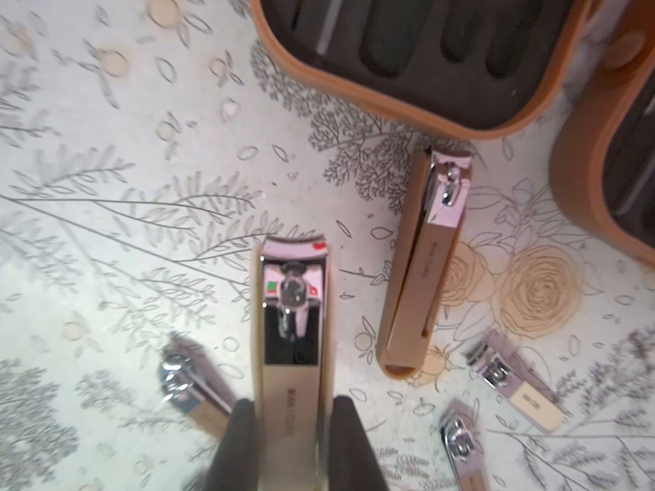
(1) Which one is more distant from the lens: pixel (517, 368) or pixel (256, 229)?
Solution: pixel (517, 368)
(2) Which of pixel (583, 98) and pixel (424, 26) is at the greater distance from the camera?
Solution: pixel (583, 98)
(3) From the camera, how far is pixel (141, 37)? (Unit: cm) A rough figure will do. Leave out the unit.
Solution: 11
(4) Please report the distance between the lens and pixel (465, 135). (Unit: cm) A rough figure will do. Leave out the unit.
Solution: 12
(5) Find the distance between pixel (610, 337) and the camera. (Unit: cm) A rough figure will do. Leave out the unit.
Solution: 18
